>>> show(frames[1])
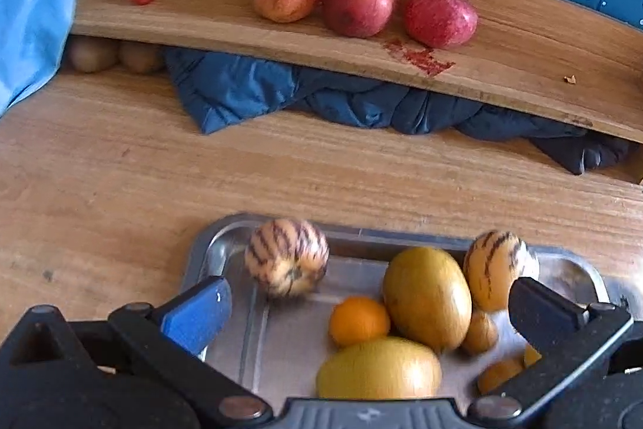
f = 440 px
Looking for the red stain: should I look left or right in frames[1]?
right
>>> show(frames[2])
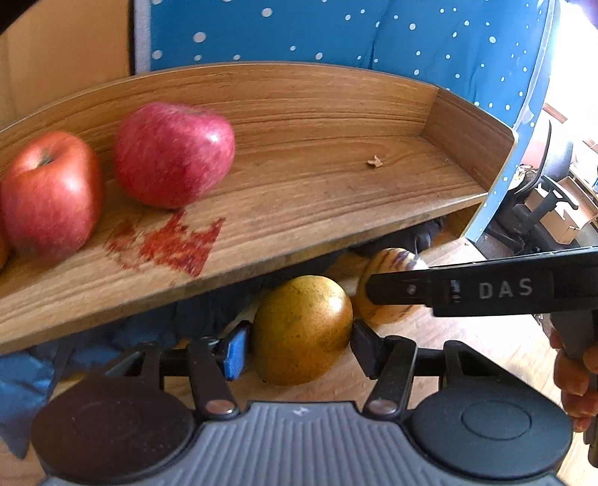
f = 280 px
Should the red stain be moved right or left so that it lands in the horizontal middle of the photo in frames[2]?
right
